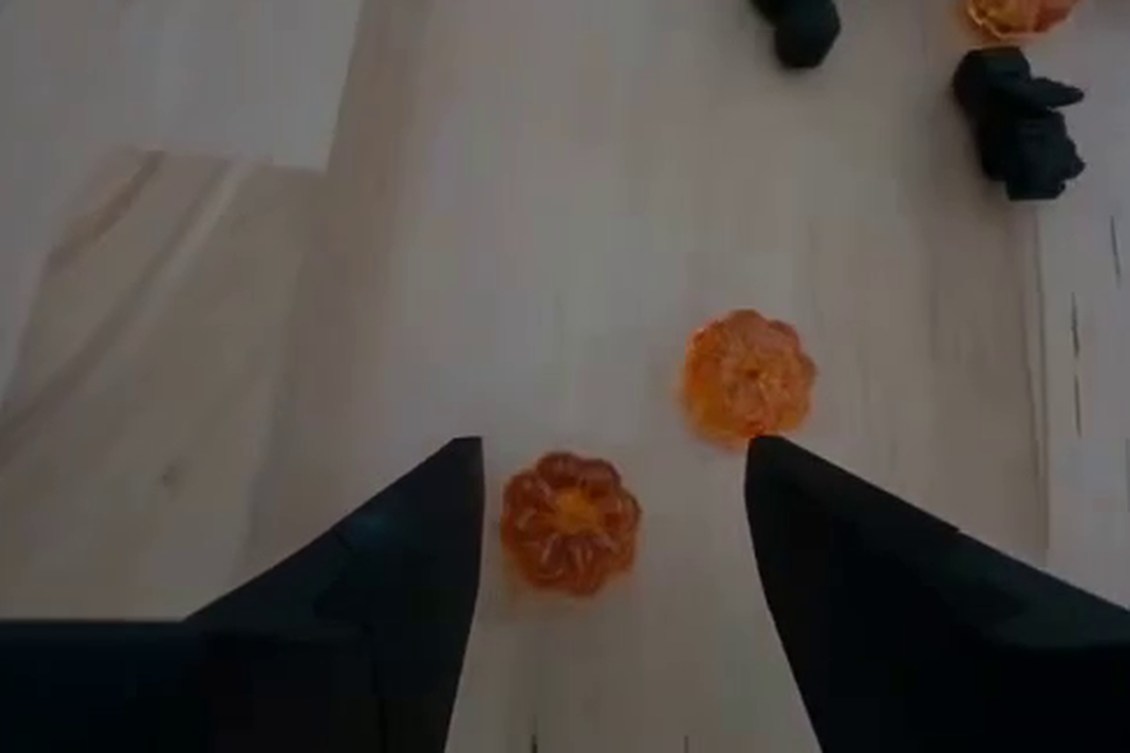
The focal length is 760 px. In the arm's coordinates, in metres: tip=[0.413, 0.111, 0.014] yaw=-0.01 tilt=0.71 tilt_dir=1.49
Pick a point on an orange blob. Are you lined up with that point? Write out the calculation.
Orange blob: pixel (570, 513)
Going straight down, the gripper lands at: (591, 489)
Gap right in the picture ≈ -0.003 m
Gap up in the picture ≈ -0.004 m
Picture right, in the arm's axes = (cos(yaw), sin(yaw)) = (cos(-0.01), sin(-0.01)) = (1.000, -0.010)
Picture up, in the arm's axes = (-sin(yaw), cos(yaw)) = (0.010, 1.000)
Move = gap right × picture right + gap up × picture up = -0.003 × (1.000, -0.010) + (-0.004) × (0.010, 1.000) = (-0.003, -0.004) m
Target = tip + move = (0.413, 0.111) + (-0.003, -0.004) = (0.410, 0.107) m
Distance to move = √((-0.003)² + (-0.004)²) = 0.005 m
Lined up (within 0.02 m)? 0.005 < 0.02, so yes
